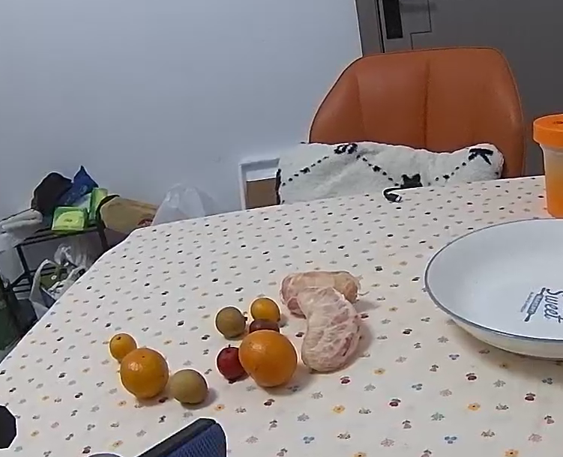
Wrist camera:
**Question:** distance camera the small red fruit near (230,362)
Use millimetres. A rough figure will do.
**Answer:** roughly 409 millimetres

**Question:** If I'm looking through this camera, how far away is the brownish-green round fruit near (230,321) in millimetres? A rough figure will do.
**Answer:** roughly 467 millimetres

**Question:** What's the distance to point (162,159) from the camera position in millimetres? A rough figure will do.
**Answer:** roughly 2090 millimetres

**Question:** What is the distance between the camera and point (7,82) in millimetres? A rough figure will do.
**Answer:** roughly 2089 millimetres

**Question:** Give me the depth of point (364,249). Use millimetres. A rough figure will do.
**Answer:** roughly 585 millimetres

**Question:** Between the small red fruit near (230,362) and the brownish-green round fruit near (230,321), how far is it in millimetres? A rough figure will do.
**Answer:** roughly 62 millimetres

**Question:** The orange chair near (423,104) — depth in millimetres? A rough figure will do.
**Answer:** roughly 1149 millimetres

